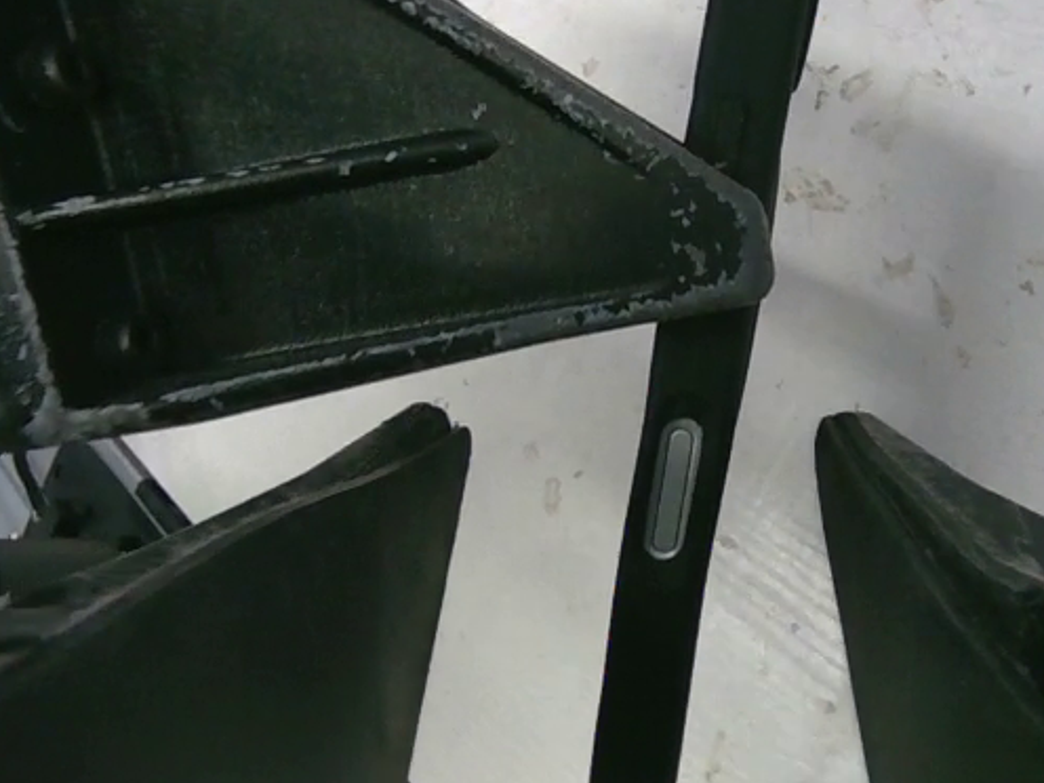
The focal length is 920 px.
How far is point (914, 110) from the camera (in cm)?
24.7
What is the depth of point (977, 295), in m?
0.228
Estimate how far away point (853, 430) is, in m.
0.132
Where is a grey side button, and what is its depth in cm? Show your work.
Position in the image: (672, 489)
Edge pixels: (661, 559), (684, 420)
Size in the image = √((684 - 661)² + (559 - 420)²) = 141 px
Real size ≈ 1.8 cm
Distance from the camera = focal length × real size / size in the image = 920 × 1.8 / 141 = 11.7 cm
